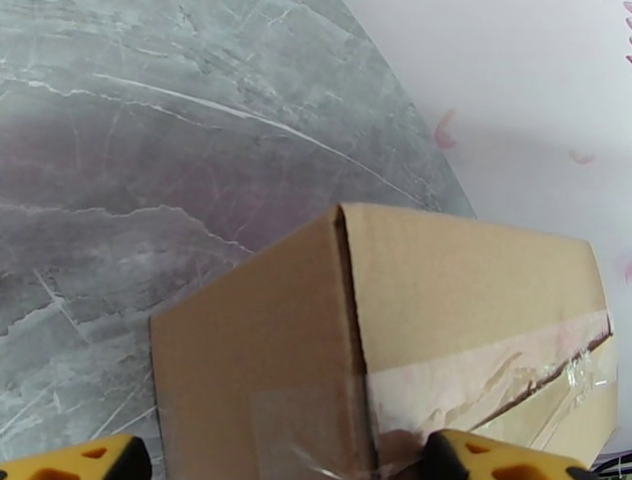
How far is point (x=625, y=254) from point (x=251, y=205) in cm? 49.7
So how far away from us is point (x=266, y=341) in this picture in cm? 12.4
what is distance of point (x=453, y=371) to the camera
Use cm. 11.2
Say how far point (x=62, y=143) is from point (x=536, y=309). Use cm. 26.5
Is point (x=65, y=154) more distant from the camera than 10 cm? yes
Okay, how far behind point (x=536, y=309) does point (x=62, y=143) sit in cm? 5.8
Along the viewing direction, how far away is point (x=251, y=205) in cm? 29.0
